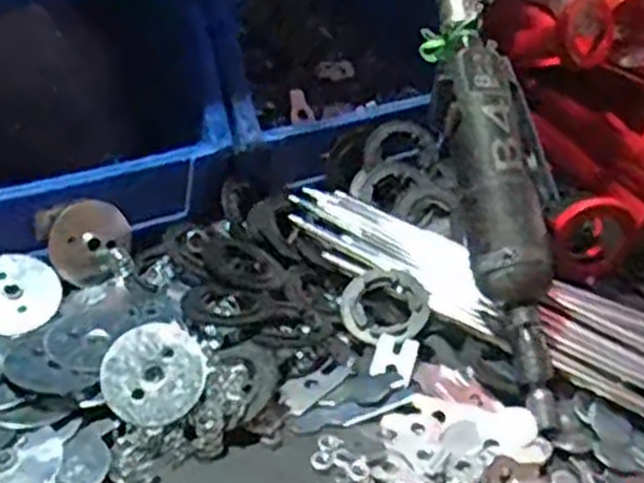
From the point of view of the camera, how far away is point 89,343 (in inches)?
15.76

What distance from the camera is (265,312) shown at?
0.44 meters

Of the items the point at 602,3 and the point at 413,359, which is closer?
the point at 413,359

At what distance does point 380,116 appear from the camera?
0.55 metres

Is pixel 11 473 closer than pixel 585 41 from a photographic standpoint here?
Yes

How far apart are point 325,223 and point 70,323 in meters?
0.16

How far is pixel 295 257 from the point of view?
48.9 centimetres

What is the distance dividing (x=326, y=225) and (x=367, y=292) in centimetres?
5.9

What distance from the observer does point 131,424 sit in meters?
0.38

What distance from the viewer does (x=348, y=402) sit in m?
0.41

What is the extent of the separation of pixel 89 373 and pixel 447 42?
0.26m

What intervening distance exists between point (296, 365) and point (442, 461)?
91 millimetres

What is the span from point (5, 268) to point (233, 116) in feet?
0.50

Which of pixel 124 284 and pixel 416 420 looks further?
pixel 124 284

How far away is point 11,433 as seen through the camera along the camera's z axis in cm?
36.1

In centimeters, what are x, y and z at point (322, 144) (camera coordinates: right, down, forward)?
(0.0, -6.3, 53.5)

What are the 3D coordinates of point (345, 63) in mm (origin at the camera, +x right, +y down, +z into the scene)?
(18, -138, 642)

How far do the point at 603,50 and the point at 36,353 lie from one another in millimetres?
439

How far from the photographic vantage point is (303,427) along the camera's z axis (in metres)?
0.40

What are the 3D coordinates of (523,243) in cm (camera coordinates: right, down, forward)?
(10.1, 0.1, 41.5)

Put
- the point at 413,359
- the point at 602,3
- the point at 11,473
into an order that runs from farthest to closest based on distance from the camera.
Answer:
1. the point at 602,3
2. the point at 413,359
3. the point at 11,473

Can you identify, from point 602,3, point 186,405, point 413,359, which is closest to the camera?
point 186,405

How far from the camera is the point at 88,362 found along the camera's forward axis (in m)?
0.39
